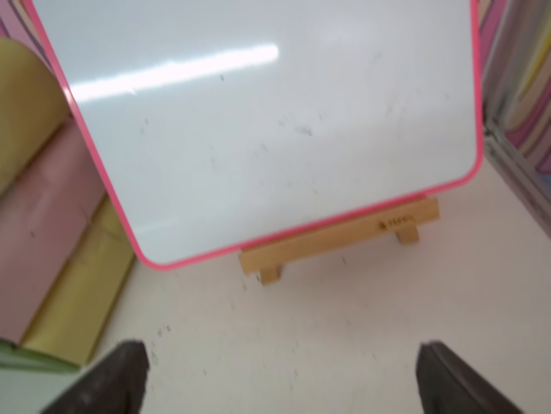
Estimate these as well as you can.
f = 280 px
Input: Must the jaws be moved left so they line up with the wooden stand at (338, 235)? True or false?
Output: false
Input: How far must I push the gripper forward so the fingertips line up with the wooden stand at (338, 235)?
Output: 16.5 centimetres
